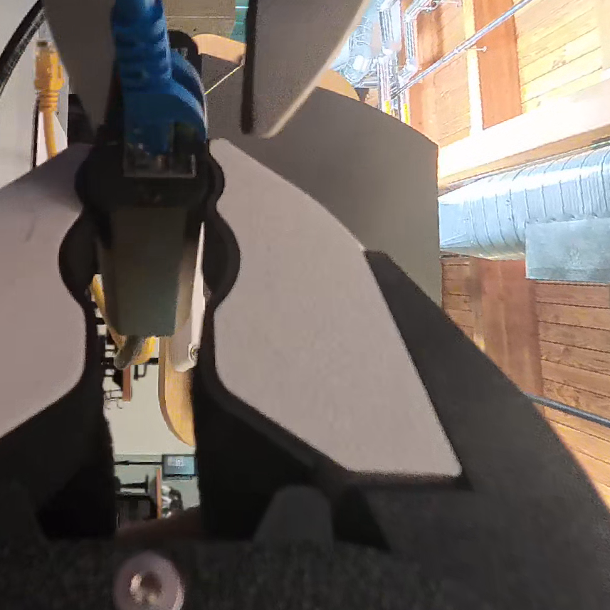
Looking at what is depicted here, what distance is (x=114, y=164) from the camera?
0.096 metres

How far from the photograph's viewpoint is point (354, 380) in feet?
0.262

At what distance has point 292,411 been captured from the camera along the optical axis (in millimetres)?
74

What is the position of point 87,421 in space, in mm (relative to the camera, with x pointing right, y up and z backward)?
(-28, -14, -71)

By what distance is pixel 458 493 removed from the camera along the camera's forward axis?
7.2 centimetres

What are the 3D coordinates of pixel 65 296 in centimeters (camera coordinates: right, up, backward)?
(-3.5, 0.1, -7.9)

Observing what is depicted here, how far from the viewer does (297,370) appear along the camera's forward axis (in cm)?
7.9

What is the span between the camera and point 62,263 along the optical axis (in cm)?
8.6

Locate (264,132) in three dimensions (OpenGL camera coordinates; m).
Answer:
(-0.007, 0.030, -0.097)

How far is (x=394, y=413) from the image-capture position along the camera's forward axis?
0.077 m

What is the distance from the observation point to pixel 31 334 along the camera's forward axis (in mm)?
73

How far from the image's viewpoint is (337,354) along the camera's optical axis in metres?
0.082
